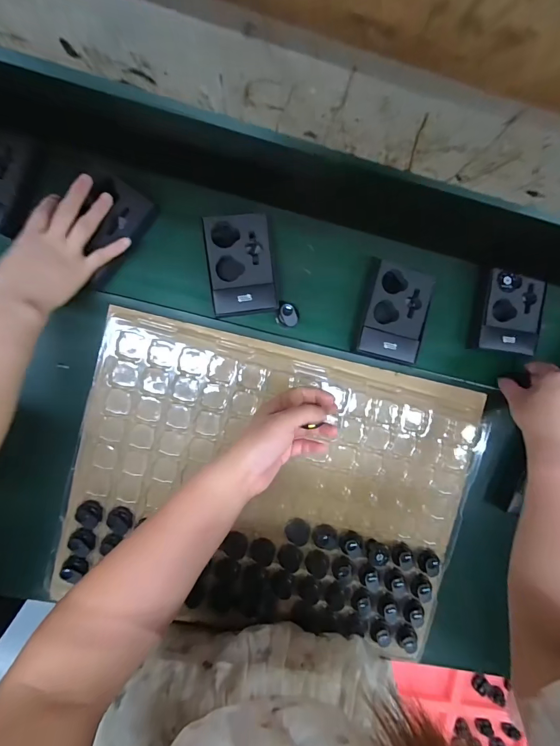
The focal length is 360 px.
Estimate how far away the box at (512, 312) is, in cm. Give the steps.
Edge pixels: (510, 270), (497, 351)
True size ≈ 11.1 cm
Apparent size = √((510 - 497)² + (351 - 270)²) = 82 px
Distance from the camera = focal length × true size / apparent size = 360 × 11.1 / 82 = 48.7 cm
